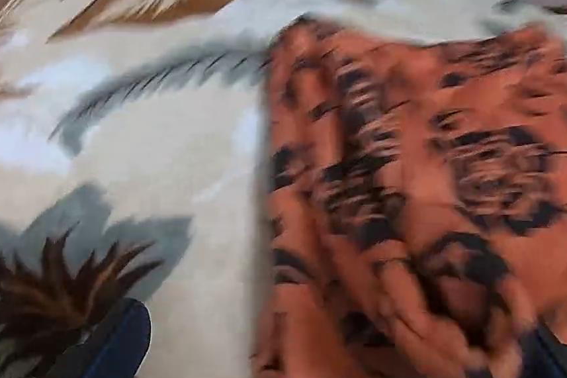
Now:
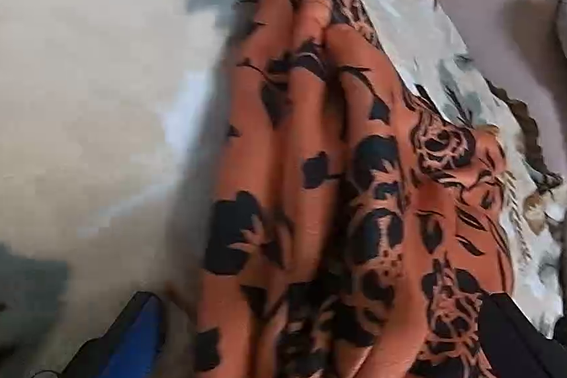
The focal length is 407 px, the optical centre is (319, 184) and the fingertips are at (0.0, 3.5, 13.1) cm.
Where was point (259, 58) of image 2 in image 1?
[279, 85]
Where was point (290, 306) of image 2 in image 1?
[327, 184]
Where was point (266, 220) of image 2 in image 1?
[299, 154]
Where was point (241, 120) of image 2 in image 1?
[276, 117]
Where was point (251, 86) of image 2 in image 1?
[277, 99]
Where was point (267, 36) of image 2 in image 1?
[280, 71]
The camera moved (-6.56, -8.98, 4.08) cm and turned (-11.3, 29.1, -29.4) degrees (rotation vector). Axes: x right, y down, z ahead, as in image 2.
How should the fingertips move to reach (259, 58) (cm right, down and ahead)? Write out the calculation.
Match in image 1: (279, 85)
Lens distortion: small
Without the rotation = (279, 85) rotated by (11.3, -29.1, 29.4) degrees = (134, -99)
Disparity in y = -99 - 58 = -157 px
Pixels from centre = -99 - 184 = -283 px
Depth = (focal length * move down - pixels from centre * move ahead) / disparity = (407 * (-8.98) - (-283) * 4.08) / (-157) = (-3654.86 - (-1154.64)) / (-157) = -2500.22 / (-157) = 15.9 cm
Right of the camera: about -2.5 cm
Down from the camera: about -5.1 cm
From the fingertips = (right, down, depth) - fingertips = (-2.5, -5.1, 15.9) - (0.0, 3.5, 13.1) = (-2.5, -8.6, 2.8) cm
Would the fingertips close on that exact spot? no
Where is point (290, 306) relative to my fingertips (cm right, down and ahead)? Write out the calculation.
Match in image 1: (327, 184)
Lens distortion: small
Without the rotation = (327, 184) rotated by (11.3, -29.1, 29.4) degrees = (132, 46)
Disparity in y = 46 - 306 = -260 px
Pixels from centre = 46 - 184 = -138 px
Depth = (focal length * move down - pixels from centre * move ahead) / disparity = (407 * (-8.98) - (-138) * 4.08) / (-260) = (-3654.86 - (-563.04)) / (-260) = -3091.82 / (-260) = 11.9 cm
Right of the camera = (x - centre x) * depth / focal length = (290 - 319) * 11.9 / 407 = -0.8 cm
Down from the camera = (y - centre y) * depth / focal length = (306 - 184) * 11.9 / 407 = 3.6 cm
From the fingertips = (right, down, depth) - fingertips = (-0.8, 3.6, 11.9) - (0.0, 3.5, 13.1) = (-0.8, 0.1, -1.2) cm
Would the fingertips close on that exact spot? yes
